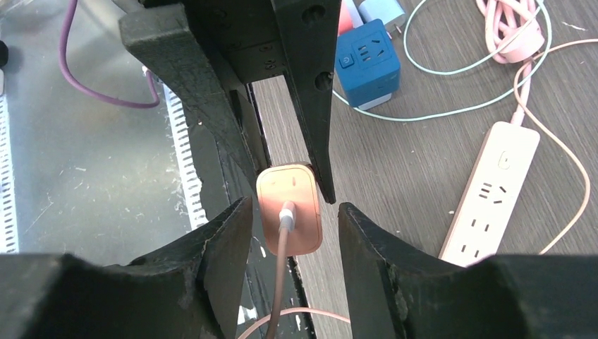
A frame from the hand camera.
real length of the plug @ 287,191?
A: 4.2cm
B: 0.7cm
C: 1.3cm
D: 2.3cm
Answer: A
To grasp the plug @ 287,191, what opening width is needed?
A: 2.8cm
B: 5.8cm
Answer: A
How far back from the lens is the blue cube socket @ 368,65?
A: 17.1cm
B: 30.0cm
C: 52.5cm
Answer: B
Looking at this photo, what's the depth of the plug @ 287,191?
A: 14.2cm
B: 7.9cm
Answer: A
